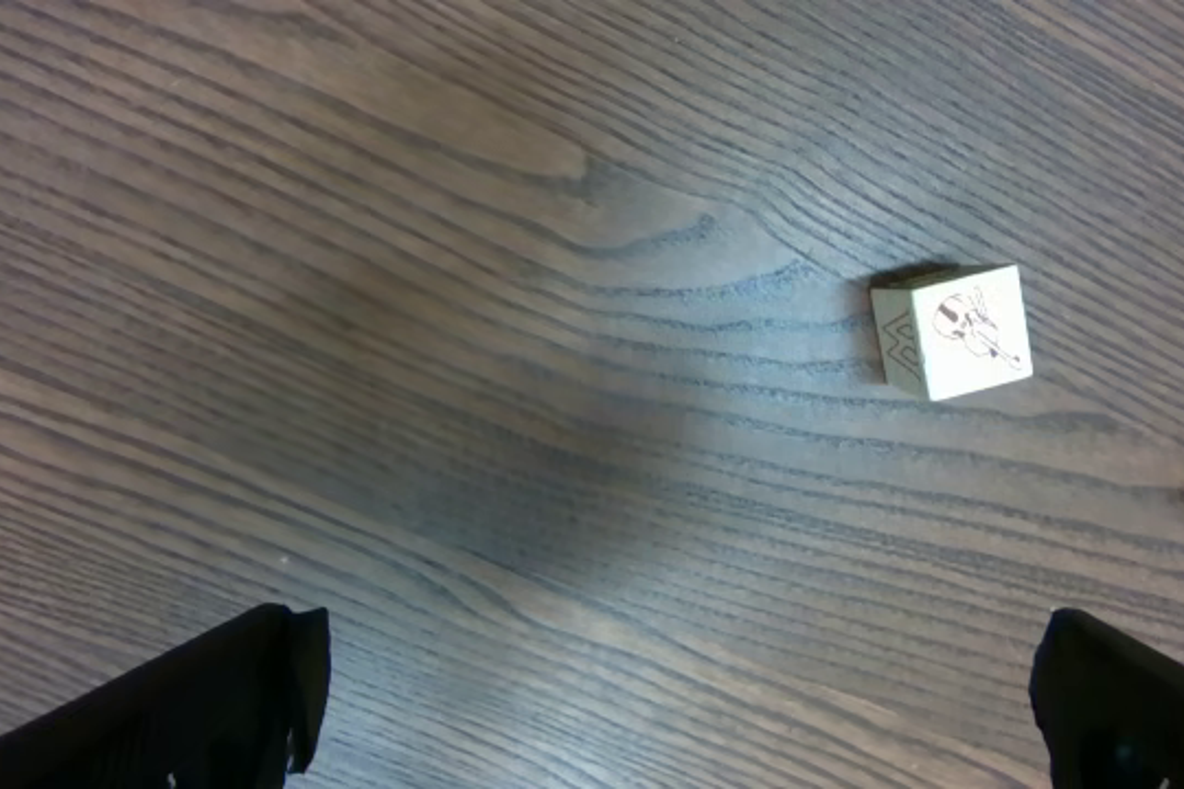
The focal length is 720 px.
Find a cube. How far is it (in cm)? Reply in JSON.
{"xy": [950, 316], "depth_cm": 18.7}
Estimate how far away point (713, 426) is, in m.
0.217
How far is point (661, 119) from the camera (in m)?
0.202
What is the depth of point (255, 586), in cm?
21.1
